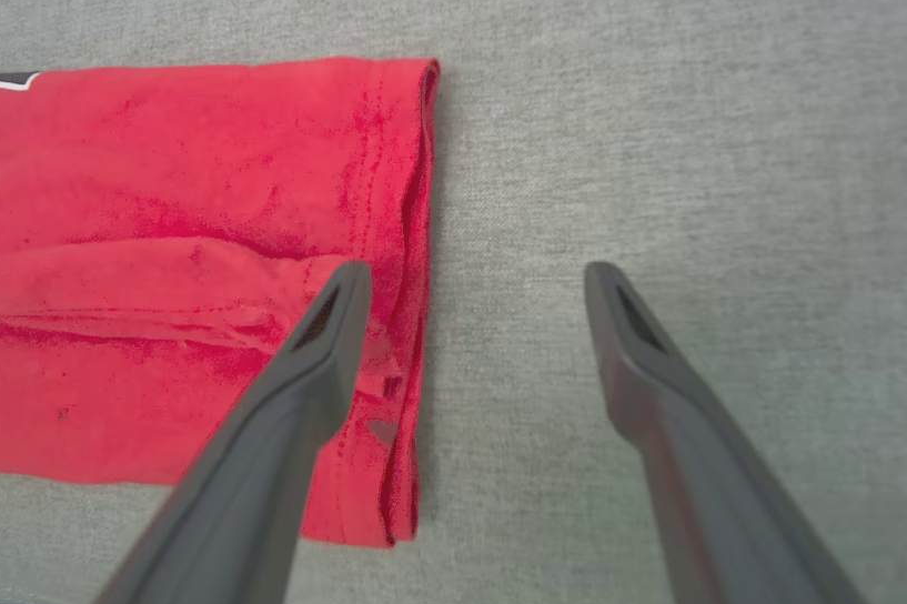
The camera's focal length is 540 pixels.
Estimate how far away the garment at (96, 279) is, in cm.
17.9
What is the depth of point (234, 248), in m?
0.150
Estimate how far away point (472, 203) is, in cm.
15.0
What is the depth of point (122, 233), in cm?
17.0
